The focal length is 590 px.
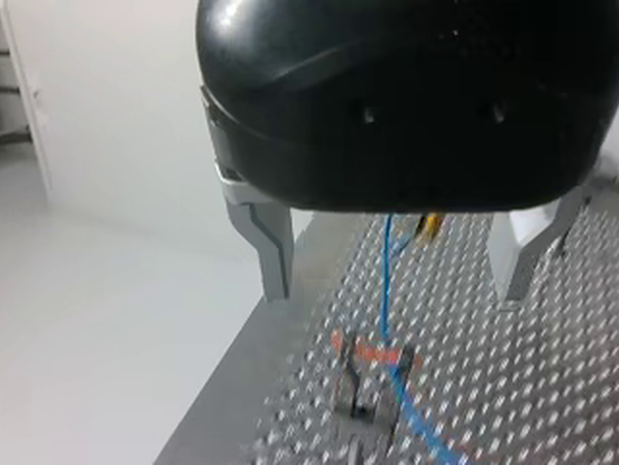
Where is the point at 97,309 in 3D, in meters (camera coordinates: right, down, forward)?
(-0.526, 0.191, 1.503)

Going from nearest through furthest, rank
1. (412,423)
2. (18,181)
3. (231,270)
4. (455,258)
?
(412,423), (455,258), (231,270), (18,181)

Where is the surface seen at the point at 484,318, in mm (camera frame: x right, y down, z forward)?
(156, 77, 513)

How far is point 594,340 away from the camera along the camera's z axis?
0.498m

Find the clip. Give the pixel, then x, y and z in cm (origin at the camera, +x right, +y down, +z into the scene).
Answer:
(378, 355), at (3.0, 5.4, 25.4)

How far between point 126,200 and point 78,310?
0.346m

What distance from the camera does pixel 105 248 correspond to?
5.539 ft

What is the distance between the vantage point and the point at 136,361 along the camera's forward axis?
137.4 centimetres

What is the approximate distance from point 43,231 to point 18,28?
559mm

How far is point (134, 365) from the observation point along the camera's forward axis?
53.83 inches

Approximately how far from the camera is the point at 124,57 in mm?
1418

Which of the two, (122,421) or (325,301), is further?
(122,421)

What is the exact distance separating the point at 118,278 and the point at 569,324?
131.1cm

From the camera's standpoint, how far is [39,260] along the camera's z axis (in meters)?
1.637

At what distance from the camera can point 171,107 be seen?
4.769 feet

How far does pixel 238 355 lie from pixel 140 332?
1049 millimetres

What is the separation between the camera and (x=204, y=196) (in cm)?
157.8

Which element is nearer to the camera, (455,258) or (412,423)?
(412,423)
